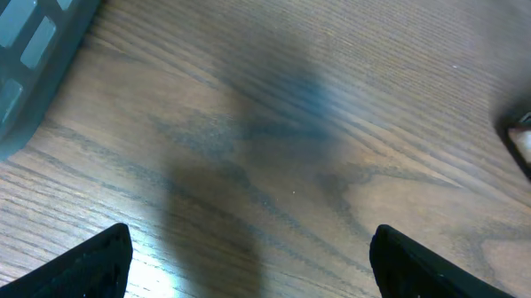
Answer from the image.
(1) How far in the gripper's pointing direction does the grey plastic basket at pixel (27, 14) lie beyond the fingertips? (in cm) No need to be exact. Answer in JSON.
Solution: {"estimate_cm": 7}
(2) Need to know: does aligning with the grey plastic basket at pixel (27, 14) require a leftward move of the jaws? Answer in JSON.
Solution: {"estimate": true}
